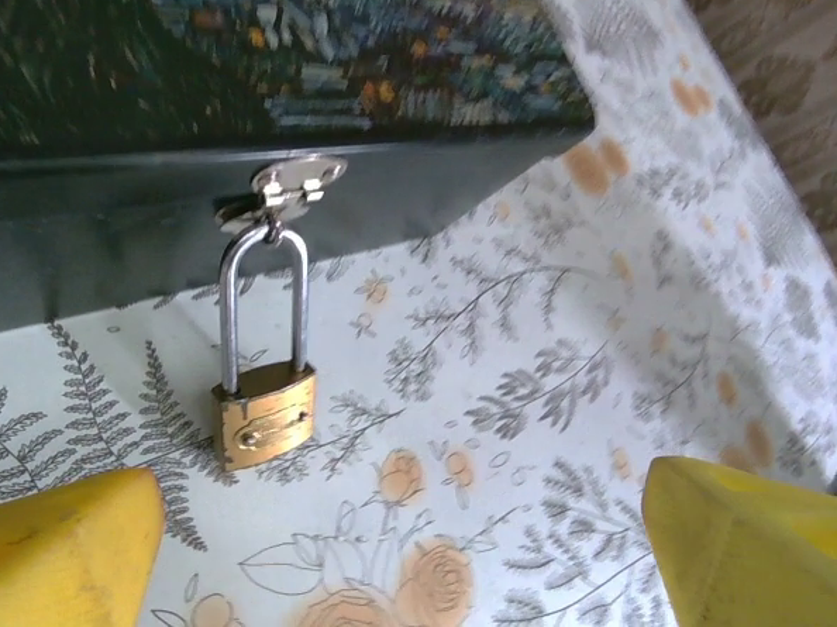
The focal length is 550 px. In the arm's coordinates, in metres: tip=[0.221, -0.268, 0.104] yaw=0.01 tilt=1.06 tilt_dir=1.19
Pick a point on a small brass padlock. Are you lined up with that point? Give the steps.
Small brass padlock: pixel (262, 413)
Going straight down, the gripper lands at: (234, 526)
Offset right in the image: about -0.003 m
Offset up in the image: about 0.027 m
Image right, in the arm's axes = (cos(yaw), sin(yaw)) = (cos(0.01), sin(0.01)) = (1.000, 0.010)
Image up, in the arm's axes = (-sin(yaw), cos(yaw)) = (-0.010, 1.000)
Move = offset right * image right + offset up * image up = -0.003 * (1.000, 0.010) + 0.027 * (-0.010, 1.000) = (-0.003, 0.027) m
New position = tip + move = (0.221, -0.268) + (-0.003, 0.027) = (0.218, -0.241) m
Distance to move = sqrt((-0.003)^2 + 0.027^2) = 0.027 m
Lined up (within 0.02 m)? 0.027 >= 0.02, so no
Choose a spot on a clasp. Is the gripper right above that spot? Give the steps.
Clasp: pixel (285, 183)
Going straight down, the gripper lands at: (234, 526)
Offset right in the image: about -0.022 m, ignoring height (the point only appears right of the landing spot because of the viewpoint)
Offset up in the image: about 0.061 m
Image right, in the arm's axes = (cos(yaw), sin(yaw)) = (cos(0.01), sin(0.01)) = (1.000, 0.010)
Image up, in the arm's axes = (-sin(yaw), cos(yaw)) = (-0.010, 1.000)
Move = offset right * image right + offset up * image up = -0.022 * (1.000, 0.010) + 0.061 * (-0.010, 1.000) = (-0.023, 0.061) m
New position = tip + move = (0.221, -0.268) + (-0.023, 0.061) = (0.198, -0.207) m
Distance to move = sqrt((-0.023)^2 + 0.061^2) = 0.065 m
Lined up (within 0.02 m)? 0.065 >= 0.02, so no
